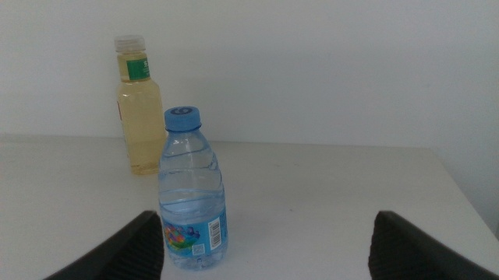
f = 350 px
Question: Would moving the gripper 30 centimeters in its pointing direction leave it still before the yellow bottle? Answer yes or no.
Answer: Yes.

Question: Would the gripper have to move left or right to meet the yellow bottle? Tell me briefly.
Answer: Left, judging by the image.

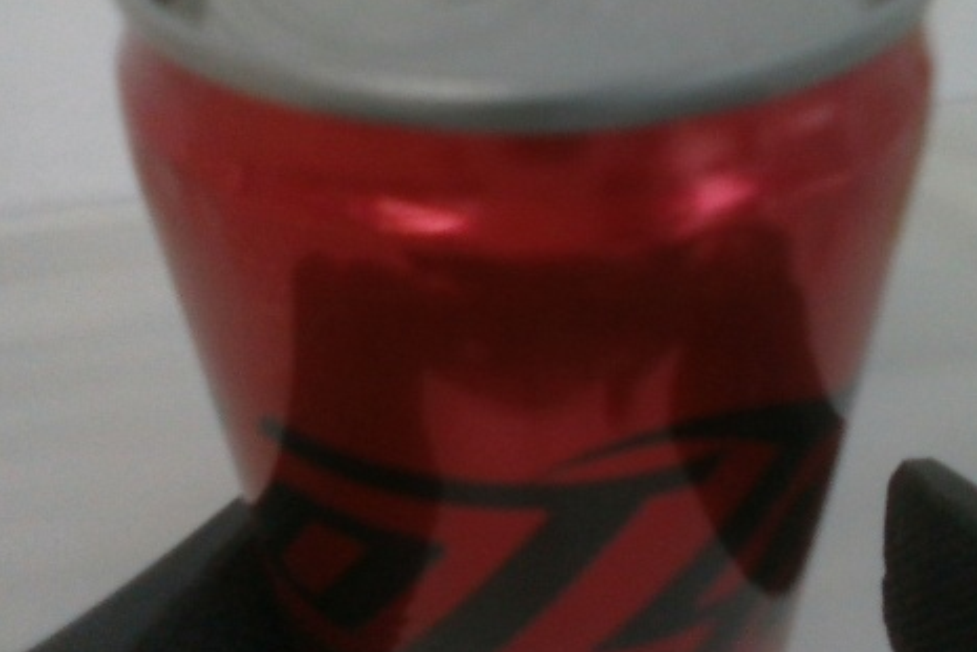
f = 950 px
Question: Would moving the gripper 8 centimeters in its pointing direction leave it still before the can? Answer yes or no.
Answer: Yes.

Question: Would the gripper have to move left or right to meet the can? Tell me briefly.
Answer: Left, judging by the image.

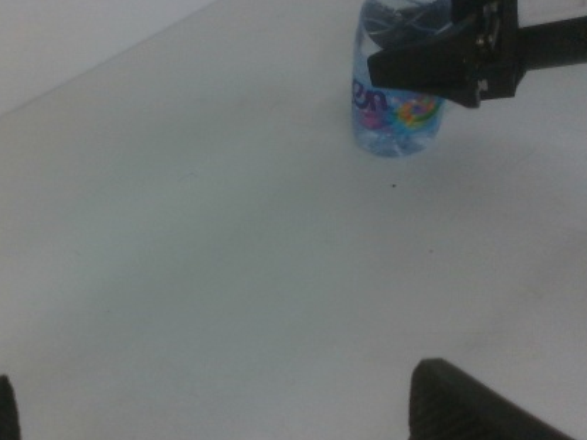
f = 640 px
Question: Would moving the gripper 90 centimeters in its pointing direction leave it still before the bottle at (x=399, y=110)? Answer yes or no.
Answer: No.

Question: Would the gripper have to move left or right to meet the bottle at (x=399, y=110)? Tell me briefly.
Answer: Right, judging by the image.

